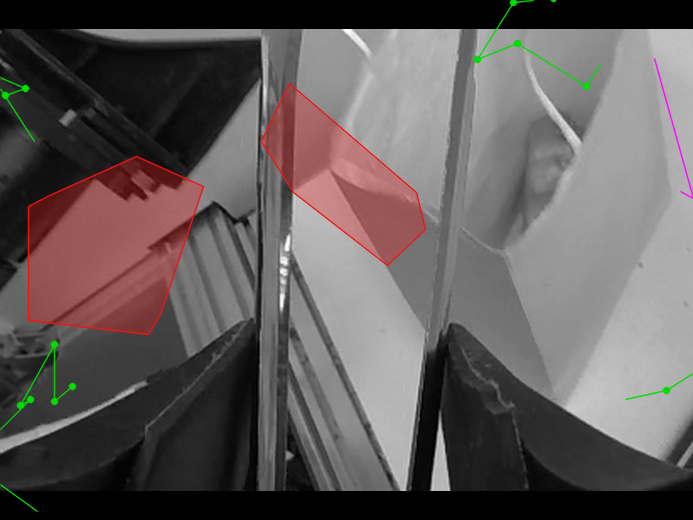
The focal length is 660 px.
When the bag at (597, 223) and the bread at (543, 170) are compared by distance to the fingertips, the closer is the bag.
